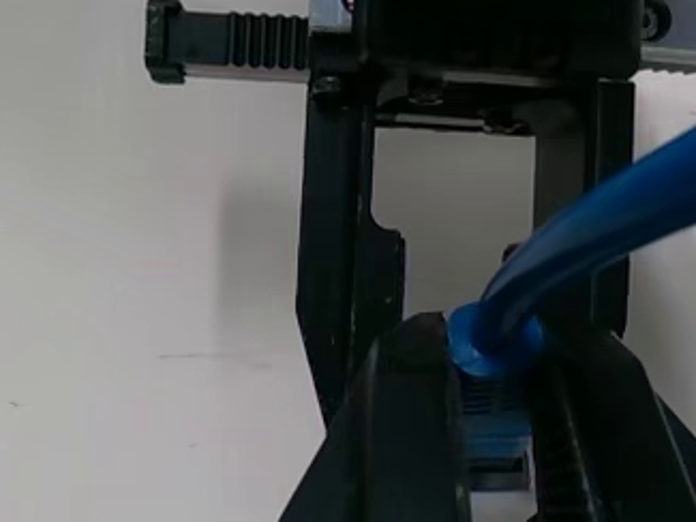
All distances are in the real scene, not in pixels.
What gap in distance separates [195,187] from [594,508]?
145 millimetres

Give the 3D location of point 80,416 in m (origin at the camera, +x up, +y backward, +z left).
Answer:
(-0.030, -0.163, 0.051)

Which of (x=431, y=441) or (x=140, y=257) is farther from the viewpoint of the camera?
(x=140, y=257)

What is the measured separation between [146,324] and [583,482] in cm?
12.4

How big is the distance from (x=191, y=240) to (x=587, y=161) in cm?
9.7

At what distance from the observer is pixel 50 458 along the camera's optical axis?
0.158 m

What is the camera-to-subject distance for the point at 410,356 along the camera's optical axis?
0.259 feet

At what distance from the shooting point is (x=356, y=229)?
4.73 inches

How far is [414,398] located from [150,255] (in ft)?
0.399

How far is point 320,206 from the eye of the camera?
0.396 feet

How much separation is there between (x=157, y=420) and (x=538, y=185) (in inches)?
3.30

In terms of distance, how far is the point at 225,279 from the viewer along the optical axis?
0.596 feet

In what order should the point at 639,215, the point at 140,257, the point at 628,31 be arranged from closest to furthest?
the point at 639,215 < the point at 628,31 < the point at 140,257

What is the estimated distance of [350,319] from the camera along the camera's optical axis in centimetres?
12.0

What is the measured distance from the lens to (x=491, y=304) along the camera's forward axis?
0.077 meters

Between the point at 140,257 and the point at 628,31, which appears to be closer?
the point at 628,31

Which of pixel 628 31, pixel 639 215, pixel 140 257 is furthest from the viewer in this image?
pixel 140 257

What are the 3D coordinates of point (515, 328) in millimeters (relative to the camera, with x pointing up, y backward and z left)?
(-6, -78, -16)

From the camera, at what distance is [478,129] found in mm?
142

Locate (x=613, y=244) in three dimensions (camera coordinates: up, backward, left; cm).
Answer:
(0.1, -5.9, -1.9)

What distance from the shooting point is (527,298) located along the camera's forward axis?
0.235 ft
